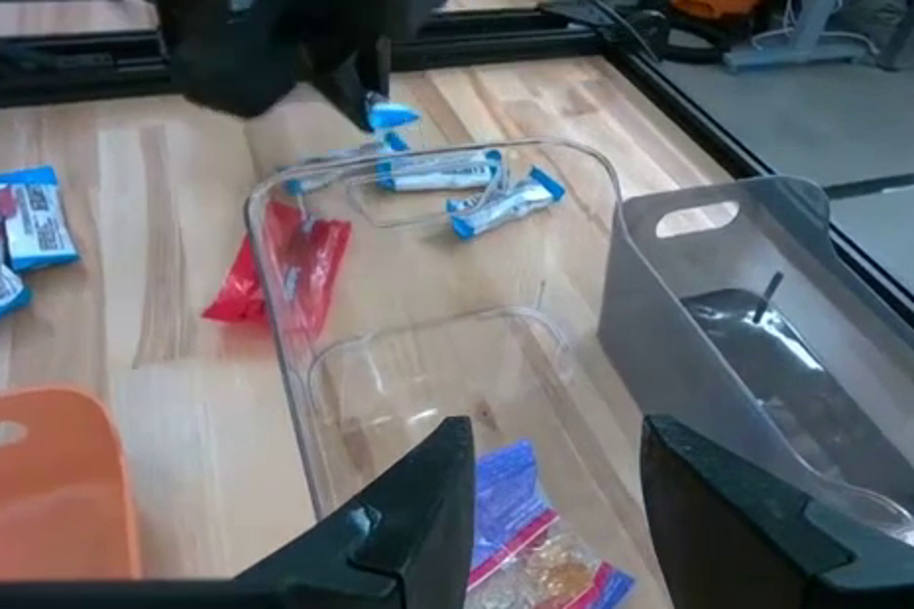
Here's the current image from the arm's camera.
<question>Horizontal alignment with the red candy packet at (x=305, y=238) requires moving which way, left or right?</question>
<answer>left</answer>
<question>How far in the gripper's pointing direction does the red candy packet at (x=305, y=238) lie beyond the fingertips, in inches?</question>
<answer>11.7 inches</answer>
